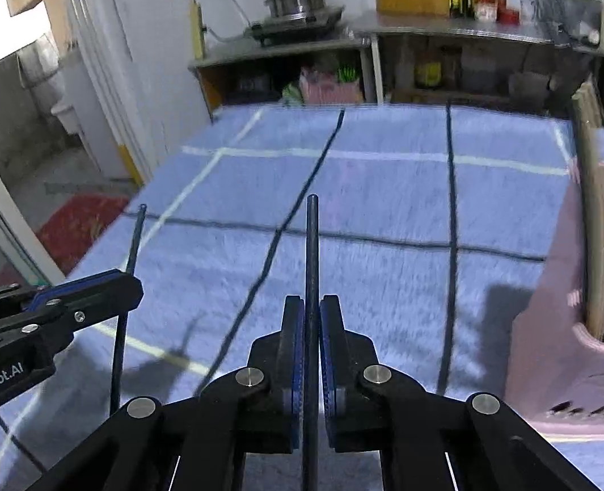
Relative to the camera, the point at (603, 252) sits at a depth of 9.5 cm.
The range from the camera to the point at (286, 198) is 38.5 cm.
Between the point at (281, 353) and the point at (216, 306), the more distant from the lens is the point at (216, 306).
The point at (288, 324) lies at roughly 10.3 cm from the camera.
The point at (49, 145) is farther from the camera than the point at (212, 457) by 276.0 cm.
The actual distance between the point at (49, 145) and the point at (212, 457) is close to 393.9 cm.
